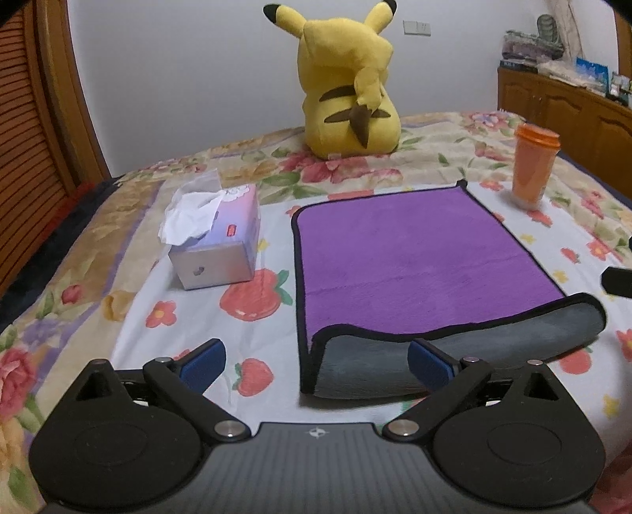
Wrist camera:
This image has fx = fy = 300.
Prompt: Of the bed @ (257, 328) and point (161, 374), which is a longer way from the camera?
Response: bed @ (257, 328)

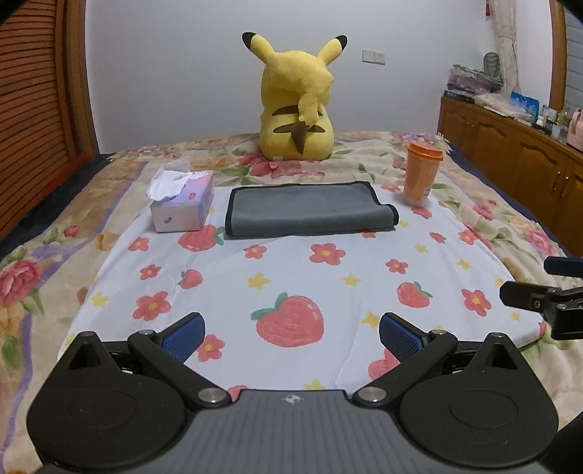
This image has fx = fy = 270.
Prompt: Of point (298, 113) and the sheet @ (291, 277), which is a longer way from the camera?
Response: point (298, 113)

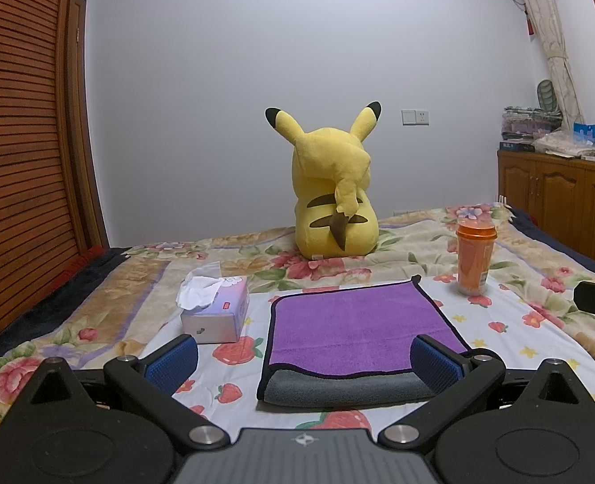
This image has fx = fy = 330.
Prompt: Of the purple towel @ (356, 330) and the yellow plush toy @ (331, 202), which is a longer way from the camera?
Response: yellow plush toy

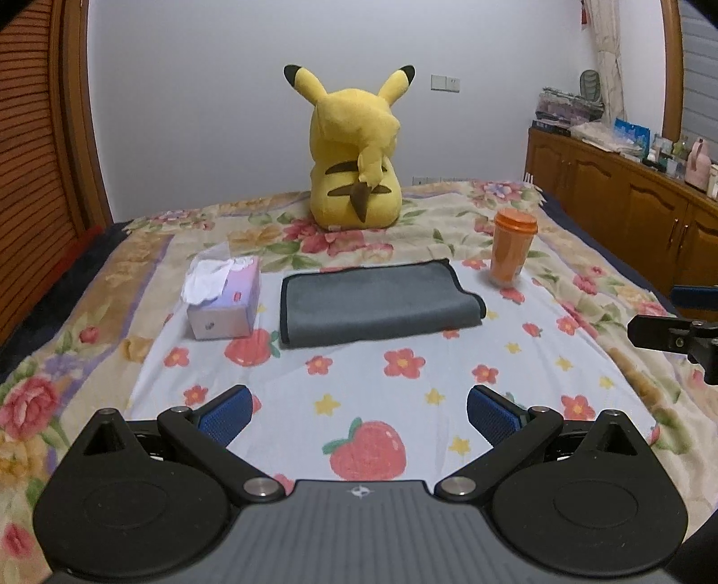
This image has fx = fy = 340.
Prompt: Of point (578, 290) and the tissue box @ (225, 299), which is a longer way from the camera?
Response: point (578, 290)

